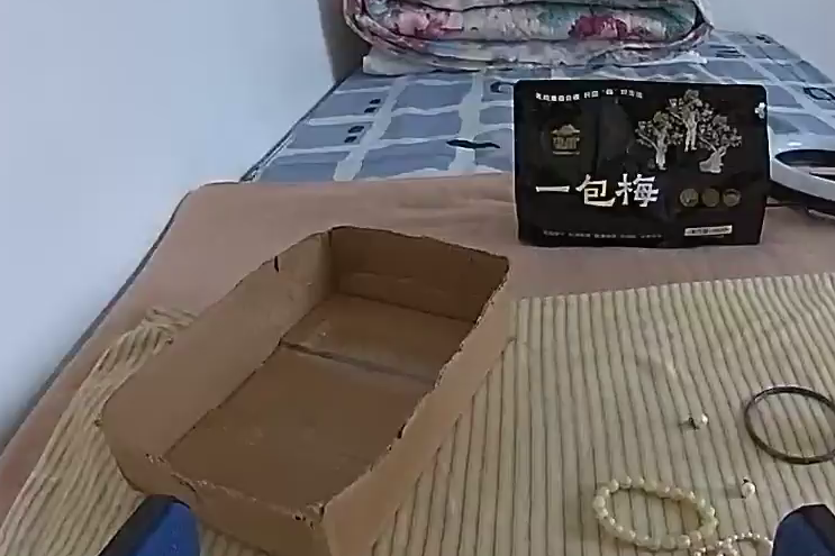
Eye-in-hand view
If this photo were flipped left-to-right, on which side would the shallow brown cardboard box seen at (292, 413) appear, right or left? Answer: right
Would the black printed package be cut away before the middle if you cropped the photo bit by bit from its left side? Answer: no
Does moving the black printed package to the image centre require decreasing its x-coordinate? Answer: yes
